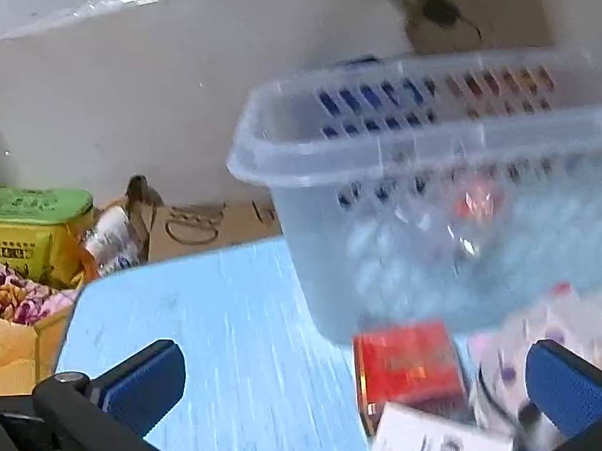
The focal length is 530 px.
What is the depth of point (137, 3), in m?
0.883
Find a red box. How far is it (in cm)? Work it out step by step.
Position in the image: (411, 366)
Edge pixels: (356, 386), (459, 363)
Size in the image = √((459 - 356)² + (386 - 363)²) = 106 px
Real size ≈ 4.9 cm
Depth = focal length · real size / size in the image = 530 · 4.9 / 106 = 24.5 cm
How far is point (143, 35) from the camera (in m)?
0.910
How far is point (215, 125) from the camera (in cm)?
101.1
